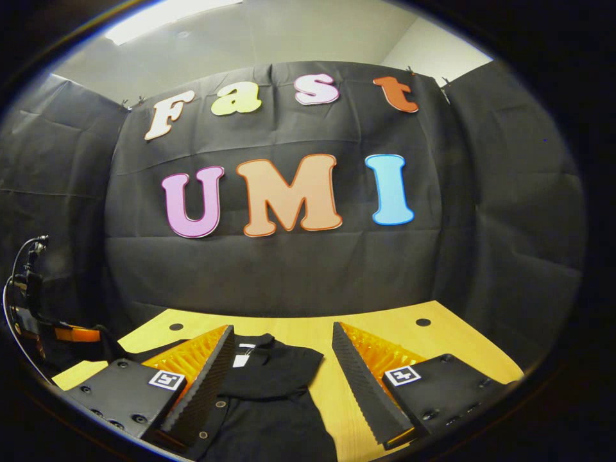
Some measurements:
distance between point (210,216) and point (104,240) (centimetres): 65.4
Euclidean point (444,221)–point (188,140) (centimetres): 112.5
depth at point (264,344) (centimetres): 46.2
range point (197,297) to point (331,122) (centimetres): 94.9
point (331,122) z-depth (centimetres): 74.8
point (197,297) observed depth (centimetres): 70.2
